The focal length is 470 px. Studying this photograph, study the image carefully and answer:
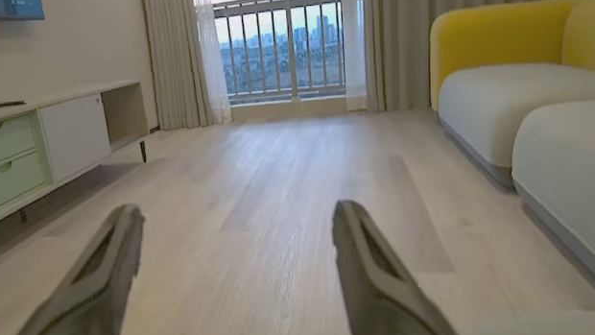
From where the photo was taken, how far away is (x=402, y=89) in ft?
11.72

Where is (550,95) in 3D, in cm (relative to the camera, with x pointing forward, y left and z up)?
(168.7, -82.8, 24.0)

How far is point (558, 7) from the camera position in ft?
8.32

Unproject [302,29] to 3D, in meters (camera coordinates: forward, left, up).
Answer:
(3.659, -0.040, 1.057)

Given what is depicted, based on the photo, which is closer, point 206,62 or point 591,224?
point 591,224

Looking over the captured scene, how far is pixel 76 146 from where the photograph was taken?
199.5 cm

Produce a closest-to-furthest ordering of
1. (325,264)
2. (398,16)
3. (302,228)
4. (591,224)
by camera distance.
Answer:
(591,224) → (325,264) → (302,228) → (398,16)

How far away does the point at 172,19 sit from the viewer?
3536 millimetres

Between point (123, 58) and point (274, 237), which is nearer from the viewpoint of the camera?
point (274, 237)

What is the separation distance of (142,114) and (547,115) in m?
2.03

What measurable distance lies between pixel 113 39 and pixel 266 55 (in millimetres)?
1197

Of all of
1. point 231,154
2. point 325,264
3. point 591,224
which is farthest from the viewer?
point 231,154

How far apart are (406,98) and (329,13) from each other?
84.5 cm

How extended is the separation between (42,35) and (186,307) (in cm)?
182.7

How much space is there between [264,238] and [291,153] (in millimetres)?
1072

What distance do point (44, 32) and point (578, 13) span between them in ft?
8.65

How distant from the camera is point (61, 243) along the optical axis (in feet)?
5.52

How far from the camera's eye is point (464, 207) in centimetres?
172.8

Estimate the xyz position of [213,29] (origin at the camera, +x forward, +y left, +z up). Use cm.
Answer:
(363.9, 65.1, 107.6)

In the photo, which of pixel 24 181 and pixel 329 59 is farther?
pixel 329 59

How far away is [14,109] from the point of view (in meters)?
1.62

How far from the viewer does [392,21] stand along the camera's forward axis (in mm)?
3449

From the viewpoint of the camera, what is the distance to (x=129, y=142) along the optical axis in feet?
8.25
